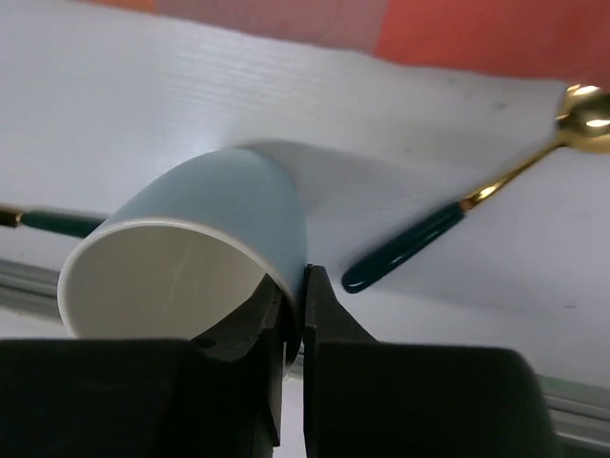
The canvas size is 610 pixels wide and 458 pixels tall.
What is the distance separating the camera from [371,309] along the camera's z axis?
0.25 m

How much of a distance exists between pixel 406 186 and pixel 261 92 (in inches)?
3.62

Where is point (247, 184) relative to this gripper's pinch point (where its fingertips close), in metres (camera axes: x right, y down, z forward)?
(-0.022, -0.037, 0.008)

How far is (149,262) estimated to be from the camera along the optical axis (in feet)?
0.54

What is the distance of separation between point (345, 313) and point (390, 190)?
0.408ft

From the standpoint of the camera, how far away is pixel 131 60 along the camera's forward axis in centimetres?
19.5

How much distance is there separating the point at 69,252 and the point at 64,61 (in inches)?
5.30

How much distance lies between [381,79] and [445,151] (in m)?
0.05

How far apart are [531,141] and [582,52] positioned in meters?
0.04

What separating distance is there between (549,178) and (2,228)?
35.6 cm

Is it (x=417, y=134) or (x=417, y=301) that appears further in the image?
(x=417, y=301)

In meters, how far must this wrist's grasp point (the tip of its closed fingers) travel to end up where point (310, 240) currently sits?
0.08

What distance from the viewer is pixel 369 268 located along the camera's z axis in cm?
21.9

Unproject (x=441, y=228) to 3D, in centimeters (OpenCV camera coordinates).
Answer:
(7.0, 0.1, 20.5)

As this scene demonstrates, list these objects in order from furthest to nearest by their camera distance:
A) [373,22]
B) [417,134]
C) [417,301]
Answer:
[417,301]
[417,134]
[373,22]

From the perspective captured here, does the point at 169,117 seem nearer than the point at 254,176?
No

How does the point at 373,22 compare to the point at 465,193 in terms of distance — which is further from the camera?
the point at 465,193

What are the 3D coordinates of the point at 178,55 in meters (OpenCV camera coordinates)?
(-0.069, -0.087, 0.191)

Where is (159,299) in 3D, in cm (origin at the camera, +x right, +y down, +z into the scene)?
(-6.8, 3.2, 16.5)

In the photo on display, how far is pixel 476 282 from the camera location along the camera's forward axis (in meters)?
0.23

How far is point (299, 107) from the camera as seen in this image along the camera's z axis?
0.635 feet

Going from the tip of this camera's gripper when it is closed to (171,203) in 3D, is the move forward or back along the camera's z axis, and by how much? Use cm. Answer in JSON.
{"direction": "back", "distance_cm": 2.6}

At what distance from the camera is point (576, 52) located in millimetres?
157

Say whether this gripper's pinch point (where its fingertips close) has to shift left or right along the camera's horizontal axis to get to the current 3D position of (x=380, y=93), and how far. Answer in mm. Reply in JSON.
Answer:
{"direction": "right", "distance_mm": 39}

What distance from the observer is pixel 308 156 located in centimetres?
20.6

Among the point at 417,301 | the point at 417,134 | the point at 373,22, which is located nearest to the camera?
the point at 373,22

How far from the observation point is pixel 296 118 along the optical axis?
0.20 m
